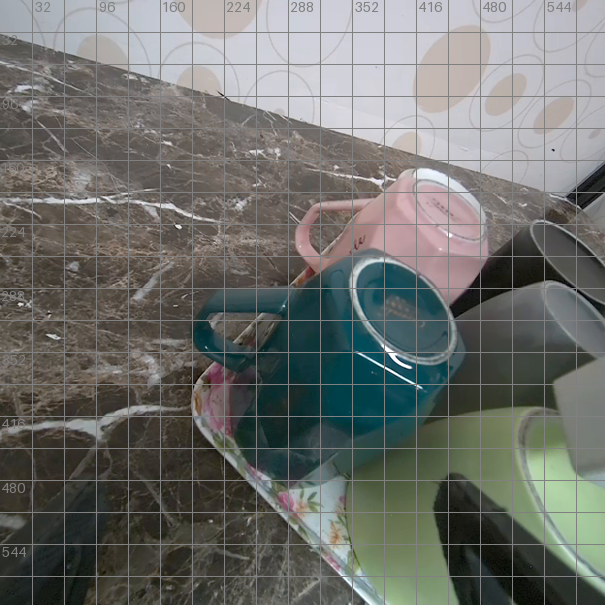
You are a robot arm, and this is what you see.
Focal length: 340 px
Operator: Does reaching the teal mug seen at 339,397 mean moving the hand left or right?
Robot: right
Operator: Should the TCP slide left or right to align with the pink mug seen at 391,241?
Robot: right
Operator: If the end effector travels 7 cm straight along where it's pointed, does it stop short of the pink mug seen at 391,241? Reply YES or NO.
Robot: YES
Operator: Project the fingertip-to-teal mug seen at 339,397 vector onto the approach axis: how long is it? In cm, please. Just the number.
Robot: 3.9
